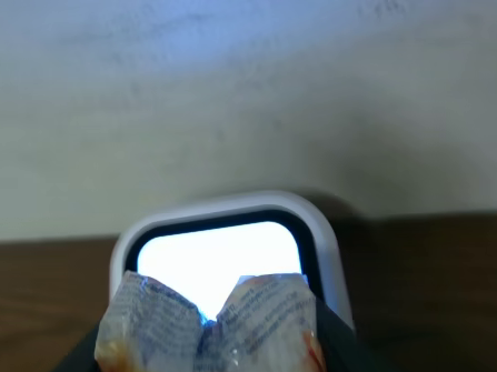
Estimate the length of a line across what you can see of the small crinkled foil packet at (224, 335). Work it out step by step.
True size ≈ 4.4 cm
Edges: (98, 335), (315, 335)
Size in pixels = 315 − 98 = 217 px
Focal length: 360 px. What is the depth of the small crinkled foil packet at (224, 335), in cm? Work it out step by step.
Distance from the camera = focal length × true size / size in pixels = 360 × 4.4 / 217 = 7.3 cm
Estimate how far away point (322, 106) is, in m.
0.15
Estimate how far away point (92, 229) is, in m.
0.26
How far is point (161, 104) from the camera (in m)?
0.16
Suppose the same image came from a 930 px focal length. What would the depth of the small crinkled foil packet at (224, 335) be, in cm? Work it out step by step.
Distance from the camera = focal length × true size / size in pixels = 930 × 4.4 / 217 = 18.9 cm
